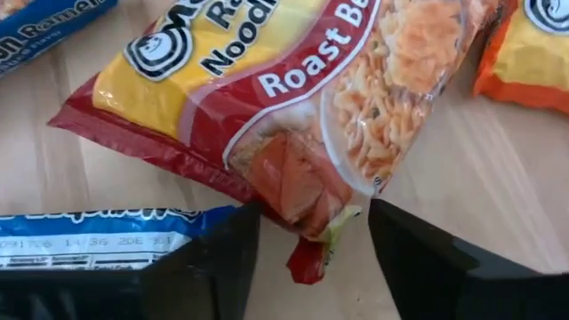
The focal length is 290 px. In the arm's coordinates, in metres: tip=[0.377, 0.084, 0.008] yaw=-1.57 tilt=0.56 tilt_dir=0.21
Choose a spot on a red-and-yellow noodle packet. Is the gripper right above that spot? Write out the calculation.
Red-and-yellow noodle packet: pixel (268, 96)
Where the gripper would land: (313, 210)
Offset right in the picture ≈ -0.012 m
Offset up in the picture ≈ 0.033 m
Picture right, in the arm's axes = (cos(yaw), sin(yaw)) = (cos(-1.57), sin(-1.57)) = (0.001, -1.000)
Picture up, in the arm's axes = (-sin(yaw), cos(yaw)) = (1.000, 0.001)
Move = offset right * picture right + offset up * picture up = -0.012 * (0.001, -1.000) + 0.033 * (1.000, 0.001) = (0.033, 0.012) m
Goal = tip + move = (0.377, 0.084) + (0.033, 0.012) = (0.410, 0.096) m
Distance to move = sqrt(0.033^2 + 0.012^2) = 0.035 m
Lined up (within 0.02 m)? 0.035 >= 0.02, so no
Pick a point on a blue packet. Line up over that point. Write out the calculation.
Blue packet: pixel (38, 26)
Where the gripper would land: (313, 210)
Offset right in the picture ≈ -0.122 m
Offset up in the picture ≈ 0.082 m
Picture right, in the arm's axes = (cos(yaw), sin(yaw)) = (cos(-1.57), sin(-1.57)) = (0.001, -1.000)
Picture up, in the arm's axes = (-sin(yaw), cos(yaw)) = (1.000, 0.001)
Move = offset right * picture right + offset up * picture up = -0.122 * (0.001, -1.000) + 0.082 * (1.000, 0.001) = (0.082, 0.122) m
Goal = tip + move = (0.377, 0.084) + (0.082, 0.122) = (0.459, 0.206) m
Distance to move = sqrt(0.082^2 + 0.122^2) = 0.147 m
Lined up already (within 0.02 m)? 0.147 >= 0.02, so no
